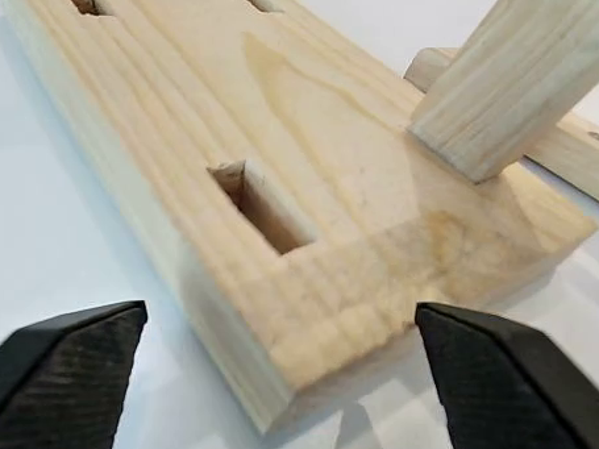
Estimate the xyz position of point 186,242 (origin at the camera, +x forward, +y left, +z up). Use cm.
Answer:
(9.9, 2.8, -0.5)

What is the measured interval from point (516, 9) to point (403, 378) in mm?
126

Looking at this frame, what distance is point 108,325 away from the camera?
0.08m

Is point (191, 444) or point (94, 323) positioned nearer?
point (94, 323)

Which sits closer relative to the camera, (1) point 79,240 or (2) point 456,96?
(1) point 79,240

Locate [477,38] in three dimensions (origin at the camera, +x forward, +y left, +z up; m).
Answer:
(0.159, -0.063, 0.065)

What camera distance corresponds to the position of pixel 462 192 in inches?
5.78

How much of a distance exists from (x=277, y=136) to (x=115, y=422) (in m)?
0.10

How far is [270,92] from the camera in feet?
0.53

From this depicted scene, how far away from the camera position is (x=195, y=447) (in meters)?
0.09

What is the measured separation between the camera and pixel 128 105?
0.13 m

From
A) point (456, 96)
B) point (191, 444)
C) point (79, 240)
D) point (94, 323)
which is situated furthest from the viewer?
point (456, 96)

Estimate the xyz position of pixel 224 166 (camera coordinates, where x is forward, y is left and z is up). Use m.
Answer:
(0.124, 0.023, 0.017)

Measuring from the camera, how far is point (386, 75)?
0.20m

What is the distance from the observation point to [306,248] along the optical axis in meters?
0.11

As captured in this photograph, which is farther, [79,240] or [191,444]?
[79,240]

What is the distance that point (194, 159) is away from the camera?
0.12 m

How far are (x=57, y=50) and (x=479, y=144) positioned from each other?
0.514 feet

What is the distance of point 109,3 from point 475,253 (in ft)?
0.58

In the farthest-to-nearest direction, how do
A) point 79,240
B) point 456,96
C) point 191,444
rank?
point 456,96 → point 79,240 → point 191,444

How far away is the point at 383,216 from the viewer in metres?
0.13

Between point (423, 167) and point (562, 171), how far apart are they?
14.0 centimetres
